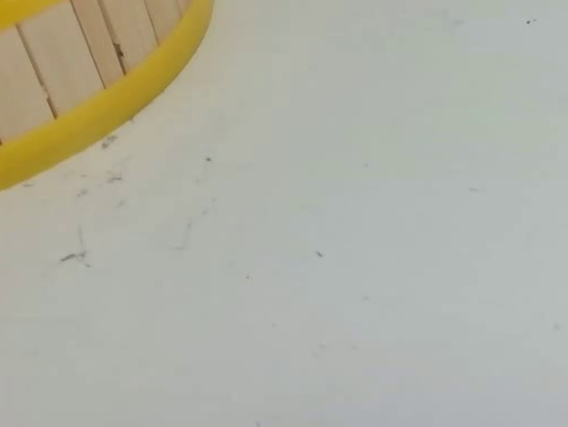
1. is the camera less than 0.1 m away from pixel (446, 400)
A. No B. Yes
A. No
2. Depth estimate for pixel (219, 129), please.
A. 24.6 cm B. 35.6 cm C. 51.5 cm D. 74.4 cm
B. 35.6 cm
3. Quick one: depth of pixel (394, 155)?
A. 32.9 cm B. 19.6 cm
A. 32.9 cm
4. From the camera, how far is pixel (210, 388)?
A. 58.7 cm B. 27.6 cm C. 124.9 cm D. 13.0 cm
B. 27.6 cm
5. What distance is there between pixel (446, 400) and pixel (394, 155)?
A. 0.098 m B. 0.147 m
A. 0.098 m
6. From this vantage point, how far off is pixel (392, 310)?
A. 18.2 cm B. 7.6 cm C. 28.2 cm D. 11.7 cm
C. 28.2 cm
